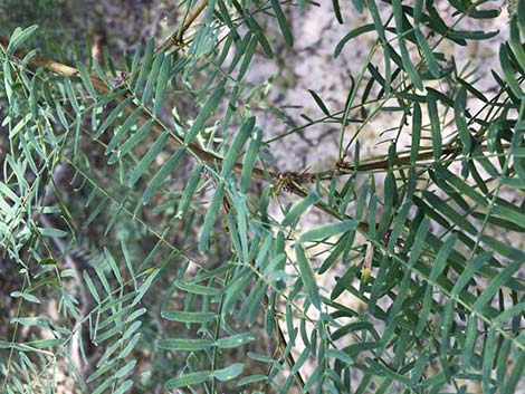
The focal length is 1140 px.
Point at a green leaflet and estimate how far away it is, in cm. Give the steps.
Location: (210, 218)
Endpoints: (200, 251), (222, 183)
Apparent span = sqrt((222 - 200)^2 + (251 - 183)^2) = 71 px
Physical span ≈ 2.2 cm
Distance from the camera = focal length * physical span / apparent span = 1140 * 2.2 / 71 = 35.3 cm
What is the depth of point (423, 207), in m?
0.393
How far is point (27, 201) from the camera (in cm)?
43.5
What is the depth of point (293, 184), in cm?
43.7
